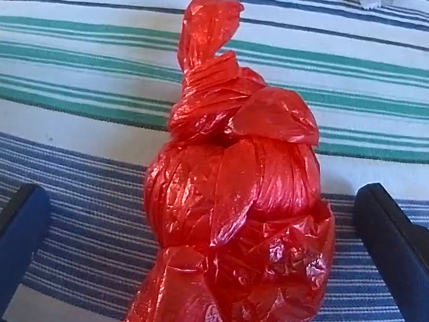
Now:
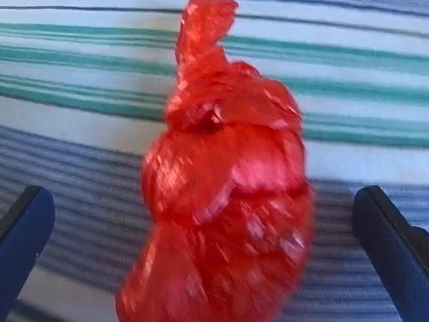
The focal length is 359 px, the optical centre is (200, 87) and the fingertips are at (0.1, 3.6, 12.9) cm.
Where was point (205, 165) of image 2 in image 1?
[222, 182]
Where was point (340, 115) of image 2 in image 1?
[345, 127]
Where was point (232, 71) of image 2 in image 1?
[243, 79]
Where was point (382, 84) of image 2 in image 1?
[386, 97]
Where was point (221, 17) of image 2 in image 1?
[227, 20]
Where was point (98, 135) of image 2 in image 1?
[89, 141]
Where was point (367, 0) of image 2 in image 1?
[369, 9]
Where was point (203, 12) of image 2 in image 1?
[209, 13]
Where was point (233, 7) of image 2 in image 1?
[239, 10]
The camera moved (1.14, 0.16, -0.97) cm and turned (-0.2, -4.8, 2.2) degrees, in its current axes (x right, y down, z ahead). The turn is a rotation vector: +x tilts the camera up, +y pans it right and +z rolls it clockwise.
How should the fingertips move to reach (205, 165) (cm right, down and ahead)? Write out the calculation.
Match in image 1: (222, 182)
Lens distortion: small
Without the rotation = (222, 182) rotated by (0.2, 4.8, -2.2) degrees = (256, 180)
Shift in x = 256 - 205 = 51 px
Pixels from centre = 256 - 200 = 56 px
Depth = (focal length * move right - pixels from centre * move ahead) / shift = (359 * 1.14 - 56 * (-0.97)) / 51 = (409.26 - (-54.32)) / 51 = 463.58 / 51 = 9.1 cm
Right of the camera = (x - centre x) * depth / focal length = (205 - 200) * 9.1 / 359 = 0.1 cm
Down from the camera = (y - centre y) * depth / focal length = (165 - 87) * 9.1 / 359 = 2.0 cm
From the fingertips = (right, down, depth) - fingertips = (0.1, 2.0, 9.1) - (0.1, 3.6, 12.9) = (0.0, -1.6, -3.8) cm
If I closed now, would that point be between the fingertips? no
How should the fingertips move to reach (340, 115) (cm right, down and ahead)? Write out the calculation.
Match in image 1: (345, 127)
Lens distortion: large, but it has little effect on this depth
Without the rotation = (345, 127) rotated by (0.2, 4.8, -2.2) degrees = (383, 121)
Shift in x = 383 - 340 = 43 px
Pixels from centre = 383 - 200 = 183 px
Depth = (focal length * move right - pixels from centre * move ahead) / shift = (359 * 1.14 - 183 * (-0.97)) / 43 = (409.26 - (-177.51)) / 43 = 586.77 / 43 = 13.6 cm
Right of the camera: about 5.7 cm
Down from the camera: about 1.1 cm
From the fingertips = (right, down, depth) - fingertips = (5.7, 1.1, 13.6) - (0.1, 3.6, 12.9) = (5.6, -2.5, 0.7) cm
If I closed now, would that point be between the fingertips? no
